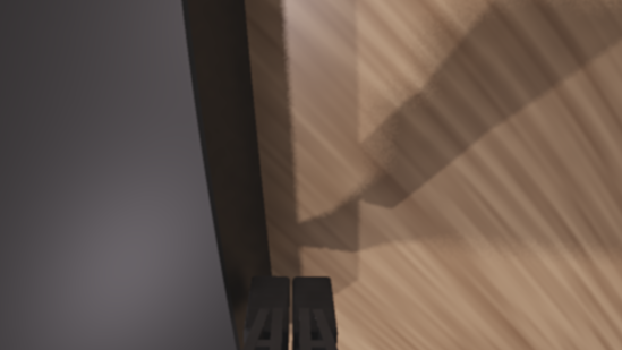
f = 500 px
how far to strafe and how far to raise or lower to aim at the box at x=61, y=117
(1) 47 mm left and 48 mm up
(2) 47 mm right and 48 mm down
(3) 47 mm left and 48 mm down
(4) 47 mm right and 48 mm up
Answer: 1
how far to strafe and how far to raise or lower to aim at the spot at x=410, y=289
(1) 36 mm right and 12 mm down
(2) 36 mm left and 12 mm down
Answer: 1
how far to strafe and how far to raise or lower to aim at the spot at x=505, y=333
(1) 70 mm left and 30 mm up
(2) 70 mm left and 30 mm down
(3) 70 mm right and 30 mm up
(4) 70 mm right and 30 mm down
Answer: 4
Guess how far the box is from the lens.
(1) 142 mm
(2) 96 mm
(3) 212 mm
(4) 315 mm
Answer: 2
